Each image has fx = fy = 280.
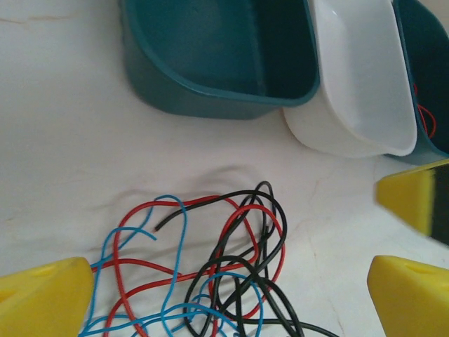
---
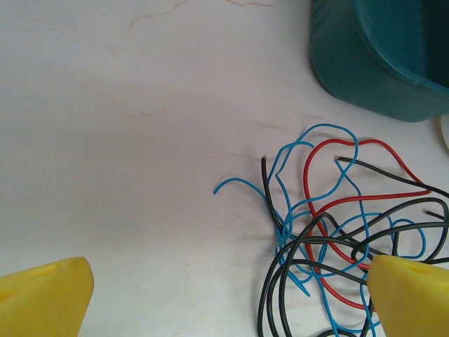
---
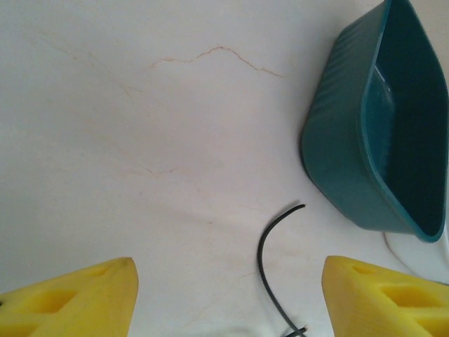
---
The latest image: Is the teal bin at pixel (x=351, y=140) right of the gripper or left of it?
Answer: Right.
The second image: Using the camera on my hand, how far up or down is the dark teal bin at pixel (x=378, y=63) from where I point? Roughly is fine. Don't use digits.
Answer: Fifty-six millimetres up.
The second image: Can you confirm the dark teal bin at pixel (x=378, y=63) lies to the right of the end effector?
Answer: Yes.
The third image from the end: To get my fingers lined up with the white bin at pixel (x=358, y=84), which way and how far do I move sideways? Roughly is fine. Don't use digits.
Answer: One hundred seventy-nine millimetres right.
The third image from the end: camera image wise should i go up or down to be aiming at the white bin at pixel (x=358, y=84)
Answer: Up.
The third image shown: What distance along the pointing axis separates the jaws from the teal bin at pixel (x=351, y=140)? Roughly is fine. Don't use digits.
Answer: One hundred sixteen millimetres.
